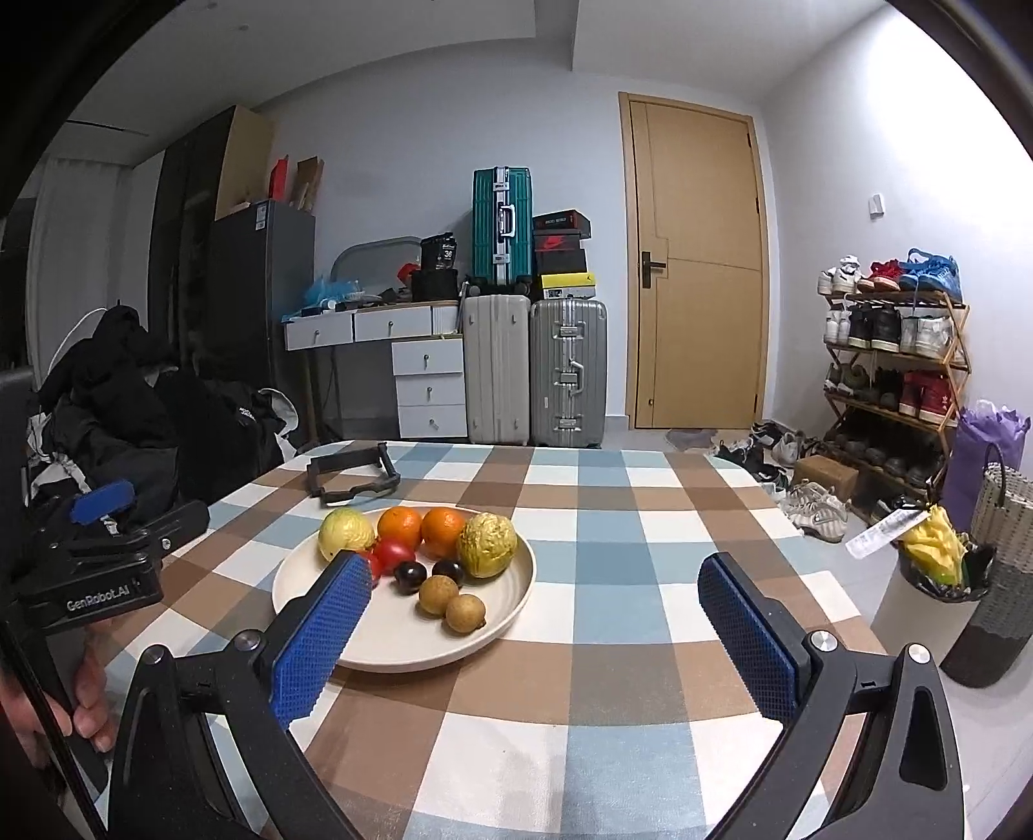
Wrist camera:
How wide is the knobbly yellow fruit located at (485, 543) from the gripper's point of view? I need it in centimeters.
Approximately 4.3 cm.

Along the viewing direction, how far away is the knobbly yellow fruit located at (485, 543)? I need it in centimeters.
Around 27.5 cm.

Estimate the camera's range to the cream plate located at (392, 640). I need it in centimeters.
Depth: 22.2 cm.

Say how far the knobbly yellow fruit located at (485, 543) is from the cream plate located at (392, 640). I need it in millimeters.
I get 95 mm.

